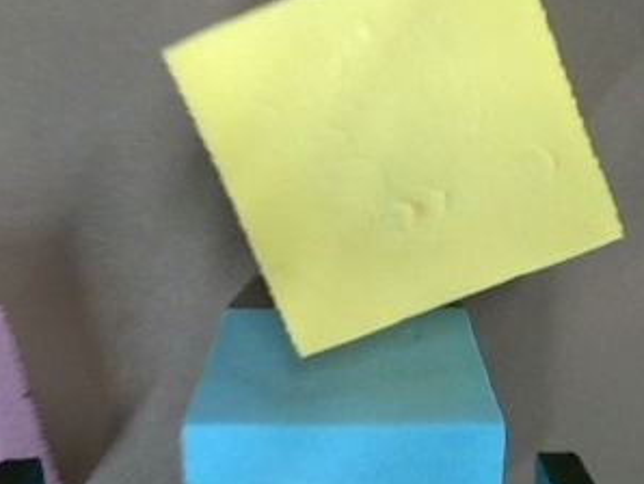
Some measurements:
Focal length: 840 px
How far does the camera sit from the point at 537,104?
(A) 135 mm (B) 262 mm (C) 991 mm (D) 510 mm
(A)
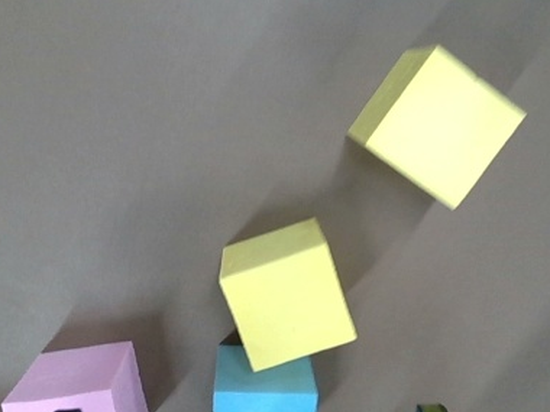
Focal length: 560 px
How far does the camera sit from the point at 233,350?
(A) 622 mm (B) 1057 mm (C) 366 mm
(C)
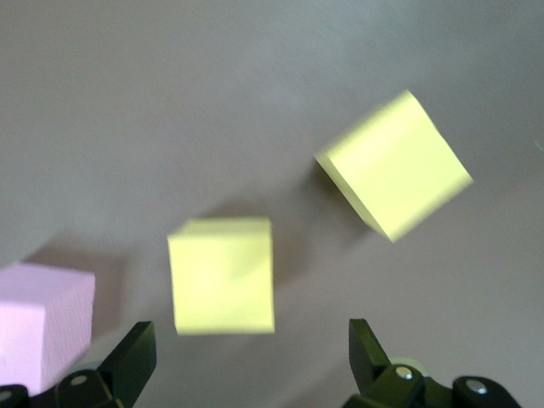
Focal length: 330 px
How far does the camera sit from the point at 98,65?
(A) 237 mm (B) 114 mm (C) 26 mm (D) 54 mm
(A)
